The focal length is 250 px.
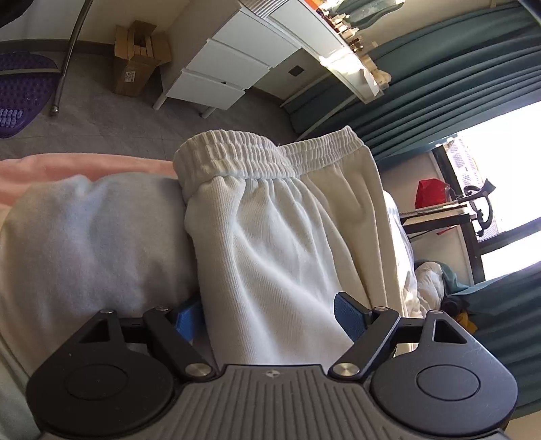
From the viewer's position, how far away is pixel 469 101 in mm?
1081

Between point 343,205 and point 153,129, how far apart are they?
3.229 feet

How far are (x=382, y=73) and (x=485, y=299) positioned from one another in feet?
5.215

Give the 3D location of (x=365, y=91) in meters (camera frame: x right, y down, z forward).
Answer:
(0.563, -0.884, 1.288)

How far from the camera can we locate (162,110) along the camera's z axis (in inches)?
40.01

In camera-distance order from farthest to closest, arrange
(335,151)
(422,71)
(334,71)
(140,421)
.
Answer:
1. (422,71)
2. (334,71)
3. (335,151)
4. (140,421)

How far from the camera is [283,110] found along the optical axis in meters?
1.864

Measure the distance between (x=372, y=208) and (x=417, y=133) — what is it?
1435 millimetres

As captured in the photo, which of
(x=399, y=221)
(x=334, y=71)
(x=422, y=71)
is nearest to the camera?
(x=399, y=221)

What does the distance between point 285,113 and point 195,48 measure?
1.234m

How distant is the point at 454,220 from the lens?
32.01 inches

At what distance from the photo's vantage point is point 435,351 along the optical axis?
0.201 feet

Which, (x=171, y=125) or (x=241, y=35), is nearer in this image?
(x=241, y=35)

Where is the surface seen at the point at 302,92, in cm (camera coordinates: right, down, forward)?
(21.9, -109.5, 170.7)

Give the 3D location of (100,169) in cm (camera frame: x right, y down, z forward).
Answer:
(-15.6, -6.0, 18.4)

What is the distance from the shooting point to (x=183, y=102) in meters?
1.123

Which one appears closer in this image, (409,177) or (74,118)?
(74,118)

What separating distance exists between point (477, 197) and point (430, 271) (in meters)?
0.499

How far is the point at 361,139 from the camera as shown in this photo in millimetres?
1595

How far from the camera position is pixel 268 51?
0.834 meters

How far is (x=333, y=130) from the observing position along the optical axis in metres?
1.713

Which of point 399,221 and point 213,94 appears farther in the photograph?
point 213,94

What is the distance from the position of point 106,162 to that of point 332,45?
1111mm
